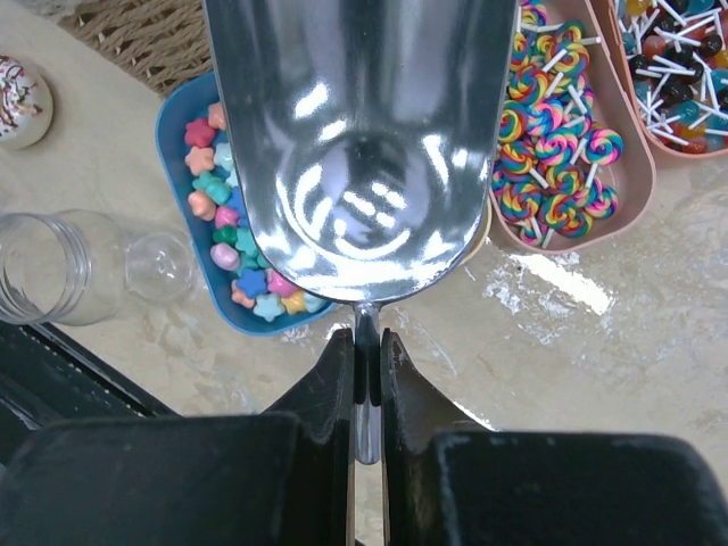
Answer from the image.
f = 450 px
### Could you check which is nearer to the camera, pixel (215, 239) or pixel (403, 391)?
pixel (403, 391)

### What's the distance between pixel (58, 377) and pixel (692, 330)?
50.6 centimeters

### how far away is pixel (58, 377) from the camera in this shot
38.0 centimeters

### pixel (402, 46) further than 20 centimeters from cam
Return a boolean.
false

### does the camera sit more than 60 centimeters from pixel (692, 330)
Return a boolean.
false

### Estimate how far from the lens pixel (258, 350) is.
36.0 centimeters

